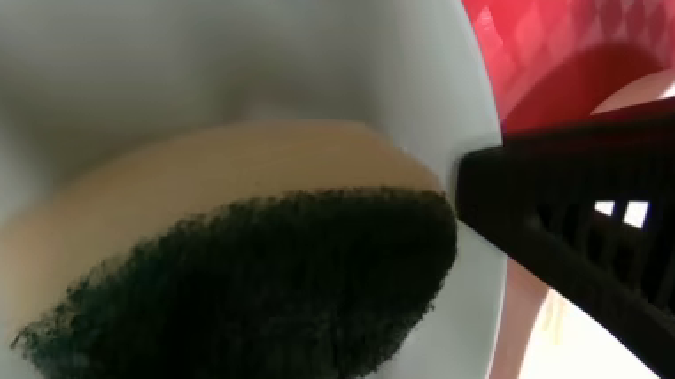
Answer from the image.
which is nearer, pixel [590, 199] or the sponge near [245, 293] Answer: the sponge near [245, 293]
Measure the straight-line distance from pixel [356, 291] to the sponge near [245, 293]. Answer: 14 mm
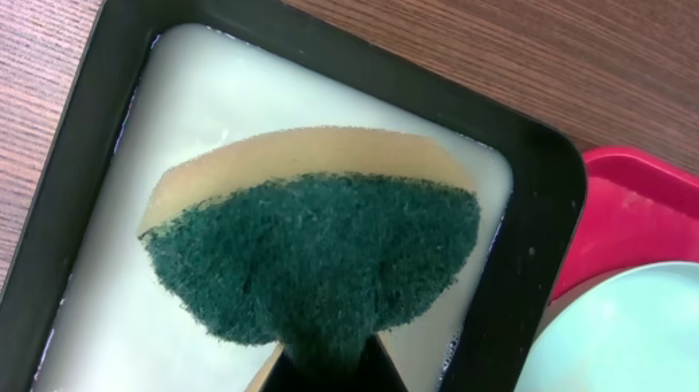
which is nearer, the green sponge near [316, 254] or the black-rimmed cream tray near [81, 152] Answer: the green sponge
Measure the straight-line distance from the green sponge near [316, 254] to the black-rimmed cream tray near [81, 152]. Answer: 118 mm
